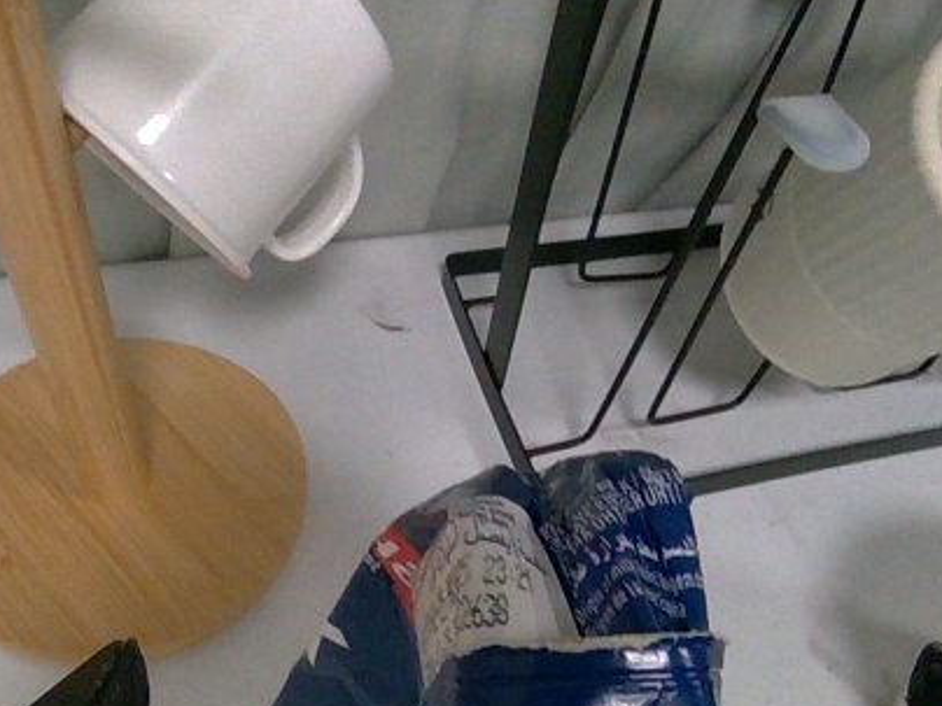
### Going 30 centimetres along the direction the fingers point: short of the cup located at (227, 66) still? True or false?
False.

### How far up or down in the gripper frame must the TCP shift to be aligned with the cup located at (227, 66)?
Up: 4.1 centimetres.

### To get my fingers lined up with the cup located at (227, 66), which way and how far do I move sideways?
Left: 5.3 centimetres.

